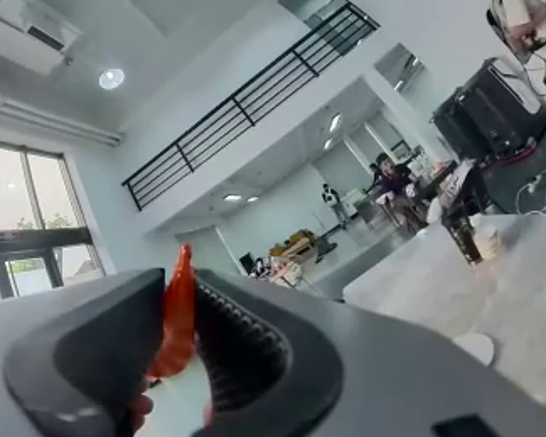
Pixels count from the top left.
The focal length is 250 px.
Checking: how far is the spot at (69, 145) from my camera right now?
~3.72m
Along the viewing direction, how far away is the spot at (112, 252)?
~3.91m
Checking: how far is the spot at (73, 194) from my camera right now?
~3.77m
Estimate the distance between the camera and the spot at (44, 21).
~1.82m
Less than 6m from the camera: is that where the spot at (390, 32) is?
yes
